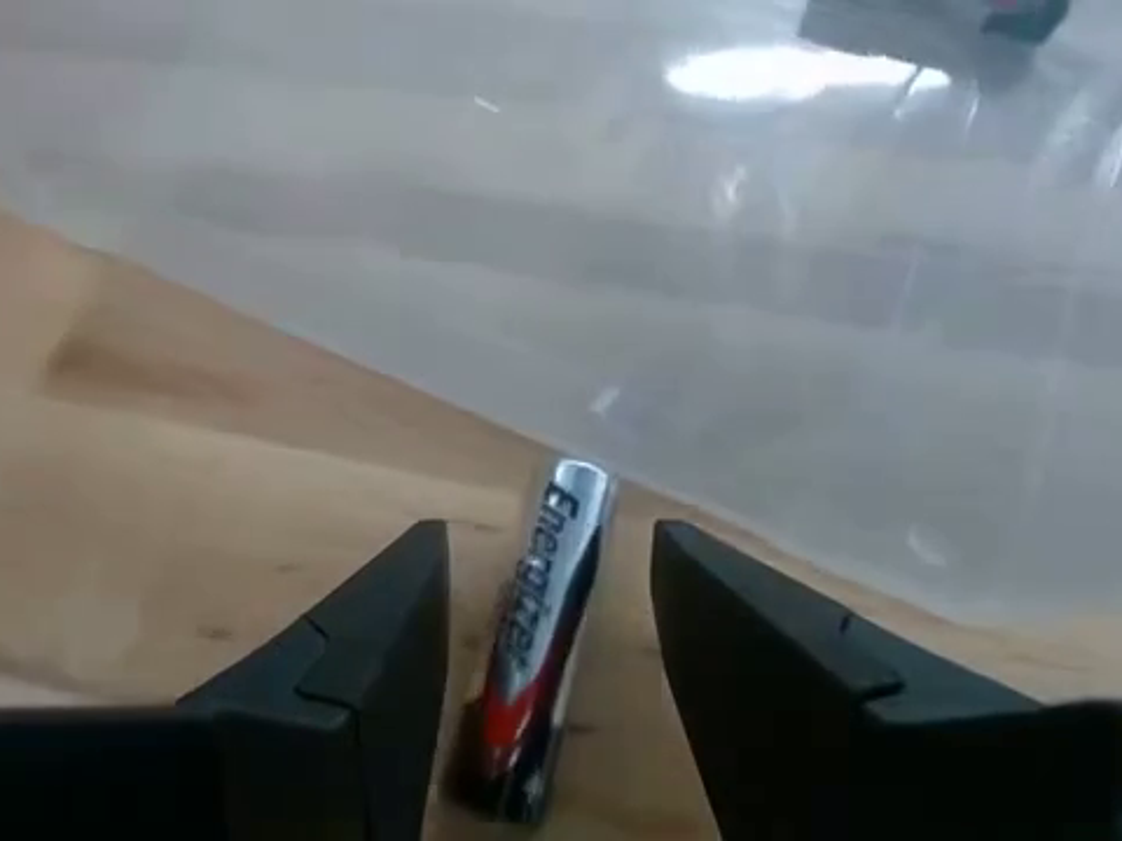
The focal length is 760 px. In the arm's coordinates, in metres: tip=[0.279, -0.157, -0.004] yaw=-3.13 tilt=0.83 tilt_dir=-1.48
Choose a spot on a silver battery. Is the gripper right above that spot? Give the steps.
Silver battery: pixel (531, 613)
Going straight down, the gripper lands at: (562, 553)
Error right in the image ~ -0.004 m
Error up in the image ~ -0.008 m
Image right, in the arm's axes = (cos(yaw), sin(yaw)) = (cos(-3.13), sin(-3.13)) = (-1.000, -0.012)
Image up, in the arm's axes = (-sin(yaw), cos(yaw)) = (0.012, -1.000)
Move = error right * image right + error up * image up = -0.004 * (-1.000, -0.012) + (-0.008) * (0.012, -1.000) = (0.004, 0.008) m
Target = tip + move = (0.279, -0.157) + (0.004, 0.008) = (0.283, -0.149) m
Distance to move = sqrt(0.004**2 + 0.008**2) = 0.009 m
Lined up (within 0.02 m)? 0.009 < 0.02, so yes
